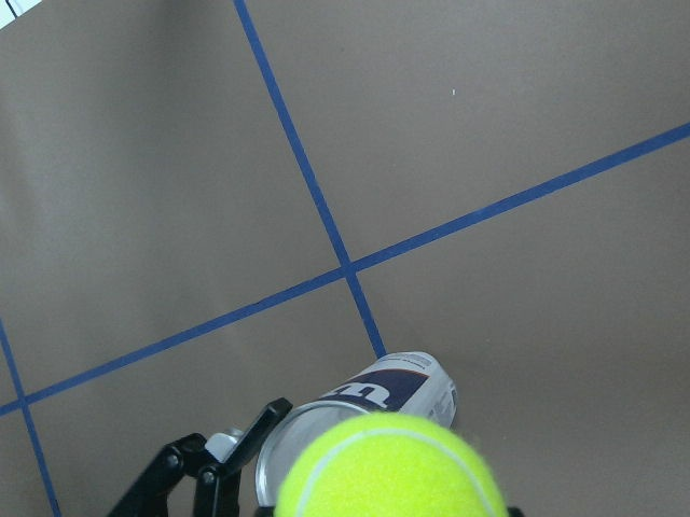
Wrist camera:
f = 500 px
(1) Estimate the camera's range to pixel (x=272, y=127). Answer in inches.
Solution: Somewhere near 18.4 in.
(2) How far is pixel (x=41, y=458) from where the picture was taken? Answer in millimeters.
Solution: Around 541 mm.
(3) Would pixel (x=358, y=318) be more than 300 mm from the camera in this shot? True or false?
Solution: True.
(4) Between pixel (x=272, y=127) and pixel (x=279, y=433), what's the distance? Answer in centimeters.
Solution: Just about 30.7 cm.
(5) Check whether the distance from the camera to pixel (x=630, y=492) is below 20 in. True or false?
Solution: True.
